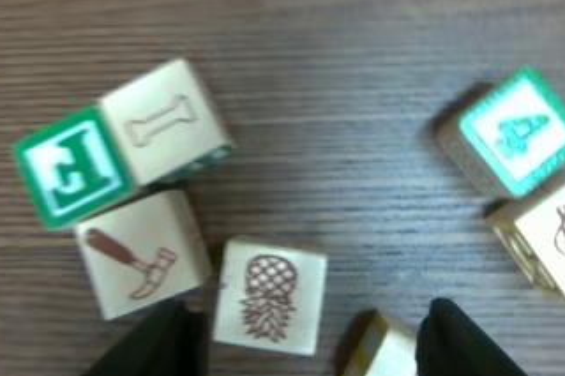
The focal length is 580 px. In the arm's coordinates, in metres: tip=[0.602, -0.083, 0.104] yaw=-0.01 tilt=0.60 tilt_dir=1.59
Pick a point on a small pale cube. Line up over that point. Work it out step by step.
Small pale cube: at (274, 276)
Going straight down, the gripper lands at: (289, 278)
Gap right in the picture ~ -0.004 m
Gap up in the picture ~ 0.001 m
Picture right, in the arm's axes = (cos(yaw), sin(yaw)) = (cos(-0.01), sin(-0.01)) = (1.000, -0.010)
Picture up, in the arm's axes = (-sin(yaw), cos(yaw)) = (0.010, 1.000)
Move = gap right * picture right + gap up * picture up = -0.004 * (1.000, -0.010) + 0.001 * (0.010, 1.000) = (-0.004, 0.001) m
Target = tip + move = (0.602, -0.083) + (-0.004, 0.001) = (0.598, -0.082) m
Distance to move = sqrt((-0.004)**2 + 0.001**2) = 0.004 m
Lined up already (within 0.02 m)? 0.004 < 0.02, so yes
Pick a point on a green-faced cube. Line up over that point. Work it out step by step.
Green-faced cube: at (512, 136)
Going straight down, the gripper lands at: (289, 278)
Gap right in the picture ~ 0.067 m
Gap up in the picture ~ 0.043 m
Picture right, in the arm's axes = (cos(yaw), sin(yaw)) = (cos(-0.01), sin(-0.01)) = (1.000, -0.010)
Picture up, in the arm's axes = (-sin(yaw), cos(yaw)) = (0.010, 1.000)
Move = gap right * picture right + gap up * picture up = 0.067 * (1.000, -0.010) + 0.043 * (0.010, 1.000) = (0.067, 0.042) m
Target = tip + move = (0.602, -0.083) + (0.067, 0.042) = (0.669, -0.041) m
Distance to move = sqrt(0.067**2 + 0.042**2) = 0.079 m
Lined up already (within 0.02 m)? 0.079 >= 0.02, so no
